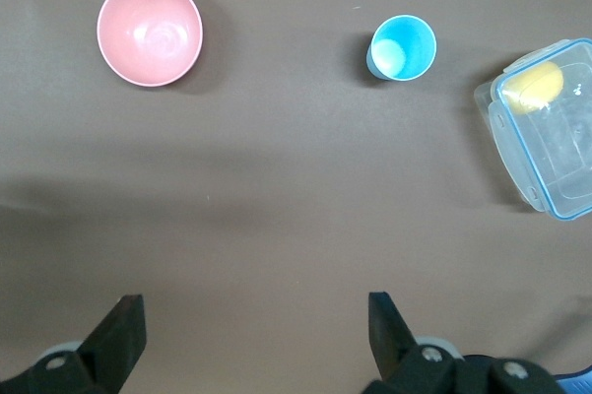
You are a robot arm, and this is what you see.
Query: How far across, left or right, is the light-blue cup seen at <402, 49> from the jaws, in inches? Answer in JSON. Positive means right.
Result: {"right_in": 6.9}
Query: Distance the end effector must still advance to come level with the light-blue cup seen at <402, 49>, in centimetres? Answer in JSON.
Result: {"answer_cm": 37.2}
